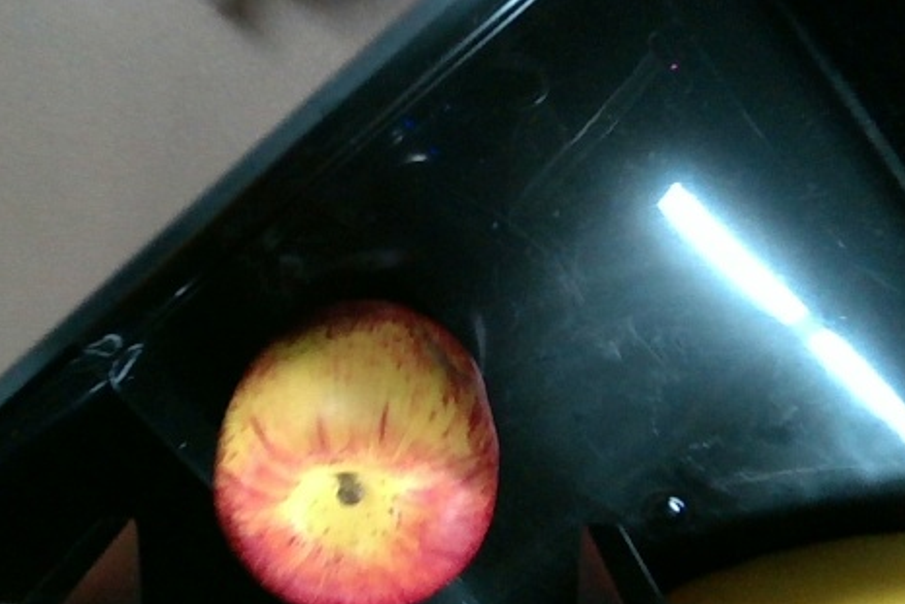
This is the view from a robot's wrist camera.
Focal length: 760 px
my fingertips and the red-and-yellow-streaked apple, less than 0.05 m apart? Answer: yes
